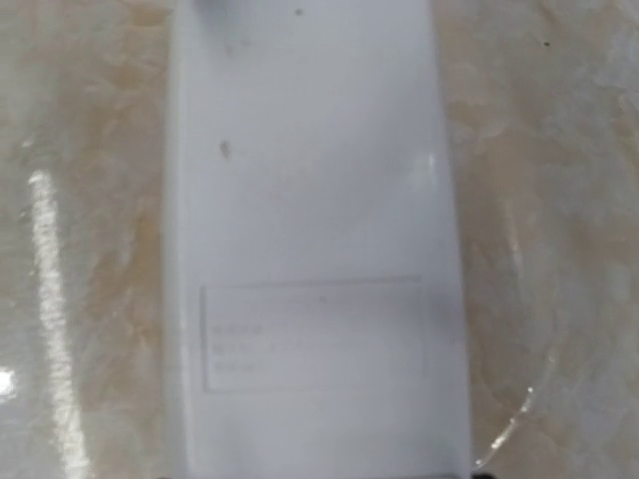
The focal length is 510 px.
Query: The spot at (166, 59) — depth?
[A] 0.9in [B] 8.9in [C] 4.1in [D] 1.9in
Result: [B]
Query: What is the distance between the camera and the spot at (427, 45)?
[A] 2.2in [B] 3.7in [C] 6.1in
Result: [B]
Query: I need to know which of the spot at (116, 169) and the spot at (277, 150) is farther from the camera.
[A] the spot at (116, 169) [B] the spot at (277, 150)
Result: [A]
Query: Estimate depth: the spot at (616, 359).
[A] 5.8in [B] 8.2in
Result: [B]
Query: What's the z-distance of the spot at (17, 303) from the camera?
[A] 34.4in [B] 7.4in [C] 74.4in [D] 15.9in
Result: [B]
